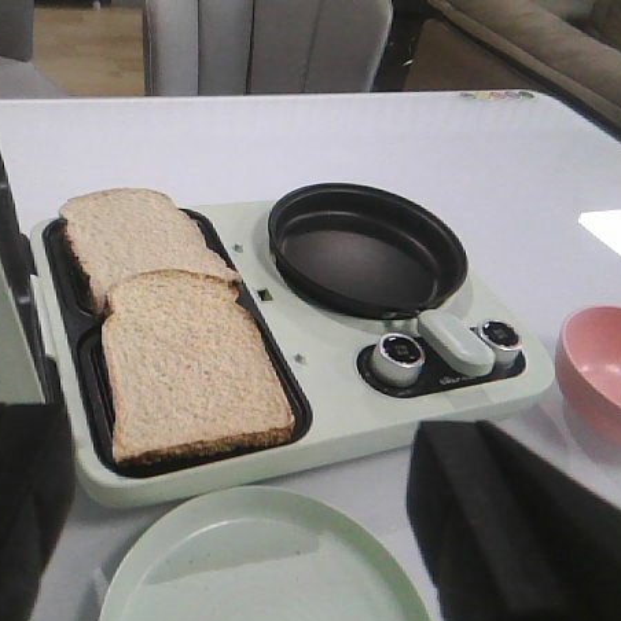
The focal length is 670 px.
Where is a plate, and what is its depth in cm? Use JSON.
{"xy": [250, 570], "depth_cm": 40.0}
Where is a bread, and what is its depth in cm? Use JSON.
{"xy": [193, 377], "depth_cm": 41.5}
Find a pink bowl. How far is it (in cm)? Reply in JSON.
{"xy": [614, 349], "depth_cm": 56.8}
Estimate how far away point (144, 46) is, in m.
1.199
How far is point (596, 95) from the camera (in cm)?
141.4
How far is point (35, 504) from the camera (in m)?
0.090
